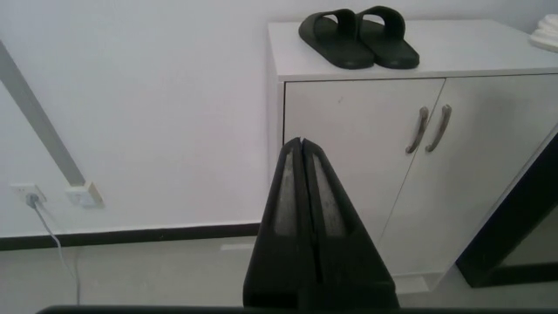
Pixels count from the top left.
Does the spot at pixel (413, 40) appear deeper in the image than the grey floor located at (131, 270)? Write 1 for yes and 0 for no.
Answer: 0
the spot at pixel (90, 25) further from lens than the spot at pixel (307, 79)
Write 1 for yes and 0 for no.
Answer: 1
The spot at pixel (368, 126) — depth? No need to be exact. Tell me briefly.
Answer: Estimated at 43 cm.
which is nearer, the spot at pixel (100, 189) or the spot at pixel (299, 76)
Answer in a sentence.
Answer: The spot at pixel (299, 76) is in front.
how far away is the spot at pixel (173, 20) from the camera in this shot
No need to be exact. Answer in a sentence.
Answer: The spot at pixel (173, 20) sits about 55 cm away.
